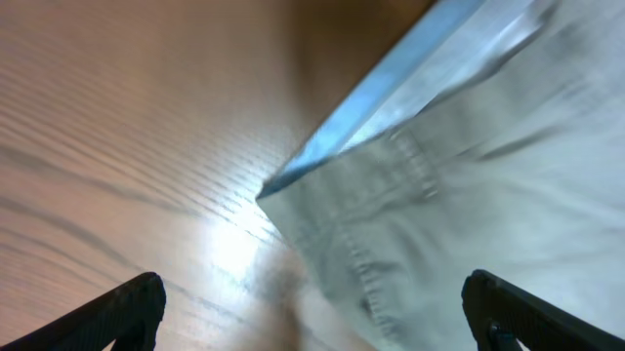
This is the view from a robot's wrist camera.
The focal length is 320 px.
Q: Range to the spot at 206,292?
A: about 250 millimetres
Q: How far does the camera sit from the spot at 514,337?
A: about 72 millimetres
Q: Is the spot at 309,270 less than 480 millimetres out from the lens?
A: yes
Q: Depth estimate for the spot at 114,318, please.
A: about 74 millimetres
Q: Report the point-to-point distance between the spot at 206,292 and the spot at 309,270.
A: about 84 millimetres
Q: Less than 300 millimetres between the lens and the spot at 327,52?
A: yes
